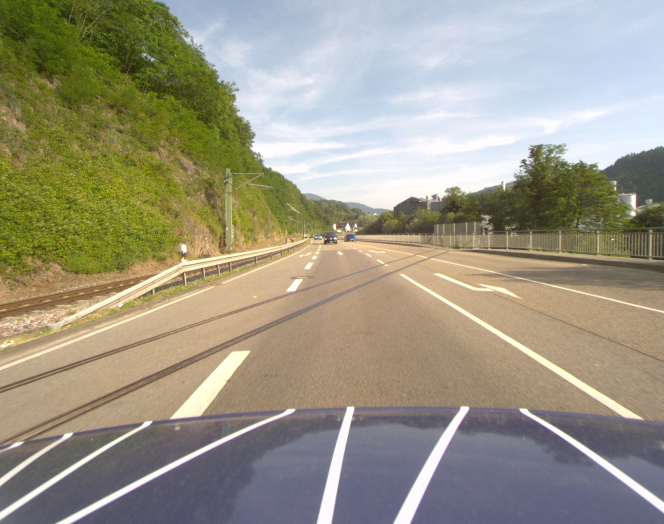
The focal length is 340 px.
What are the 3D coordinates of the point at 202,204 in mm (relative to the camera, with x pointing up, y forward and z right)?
(5400, 31509, -11779)

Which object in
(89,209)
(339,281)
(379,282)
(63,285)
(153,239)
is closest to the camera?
(379,282)

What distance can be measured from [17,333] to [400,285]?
8.82 meters

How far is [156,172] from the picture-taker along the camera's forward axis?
25.2 metres

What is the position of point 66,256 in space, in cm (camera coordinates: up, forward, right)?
(30, 1465, -1086)

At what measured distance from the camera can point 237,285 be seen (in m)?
12.2

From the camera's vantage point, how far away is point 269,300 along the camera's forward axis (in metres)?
9.07

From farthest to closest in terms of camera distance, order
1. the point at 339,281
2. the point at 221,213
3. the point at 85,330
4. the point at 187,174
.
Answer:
the point at 221,213 → the point at 187,174 → the point at 339,281 → the point at 85,330

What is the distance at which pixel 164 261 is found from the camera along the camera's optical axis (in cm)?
2058

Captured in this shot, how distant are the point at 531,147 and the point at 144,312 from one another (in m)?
71.2

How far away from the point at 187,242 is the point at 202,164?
12418 mm

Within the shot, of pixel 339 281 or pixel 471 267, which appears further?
pixel 471 267

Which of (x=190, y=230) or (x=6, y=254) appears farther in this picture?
(x=190, y=230)

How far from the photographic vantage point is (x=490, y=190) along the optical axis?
227 feet

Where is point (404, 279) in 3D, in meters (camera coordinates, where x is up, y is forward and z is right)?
(-0.56, 11.31, 2.49)

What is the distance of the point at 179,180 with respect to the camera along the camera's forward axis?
29.1 metres

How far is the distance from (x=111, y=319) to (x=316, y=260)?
1485cm

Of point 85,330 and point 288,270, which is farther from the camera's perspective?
point 288,270

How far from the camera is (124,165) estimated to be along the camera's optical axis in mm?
23644

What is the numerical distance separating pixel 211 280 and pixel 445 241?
24306mm

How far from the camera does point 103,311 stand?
773 centimetres

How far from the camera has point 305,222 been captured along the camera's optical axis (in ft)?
227

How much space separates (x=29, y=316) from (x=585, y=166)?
64.6 m
